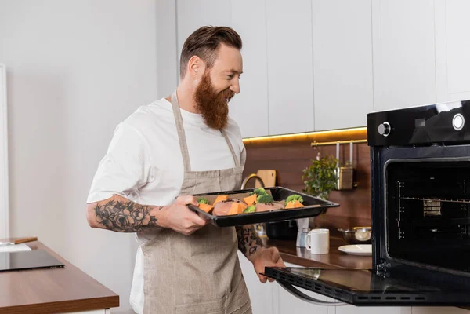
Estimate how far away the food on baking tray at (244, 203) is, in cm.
169.0
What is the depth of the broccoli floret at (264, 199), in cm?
175.5
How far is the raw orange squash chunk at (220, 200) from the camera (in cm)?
173.6
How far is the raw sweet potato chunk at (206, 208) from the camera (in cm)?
163.7
